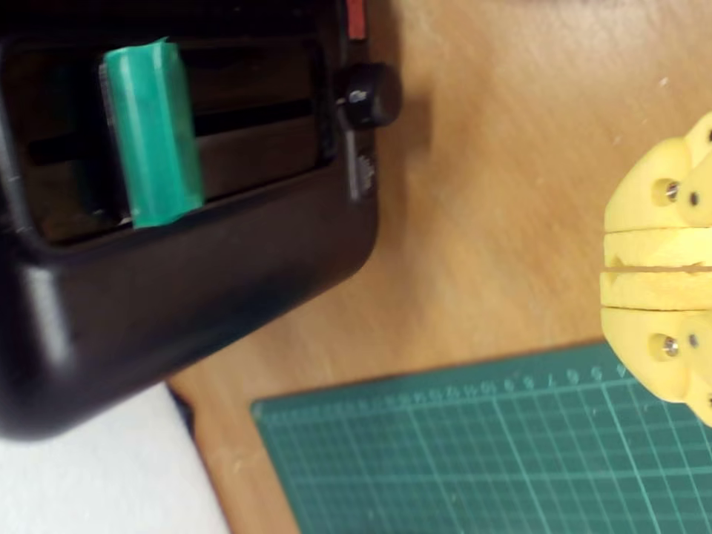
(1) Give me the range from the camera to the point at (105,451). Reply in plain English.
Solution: The scene depth at the point at (105,451) is 55.7 cm.
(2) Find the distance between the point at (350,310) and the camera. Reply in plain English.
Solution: In camera coordinates, the point at (350,310) has a depth of 49.3 cm.
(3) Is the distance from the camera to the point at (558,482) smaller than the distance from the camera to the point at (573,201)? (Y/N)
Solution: N
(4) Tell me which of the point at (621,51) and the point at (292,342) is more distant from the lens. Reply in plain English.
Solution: As for the point at (621,51) and the point at (292,342), the farther away is the point at (292,342).
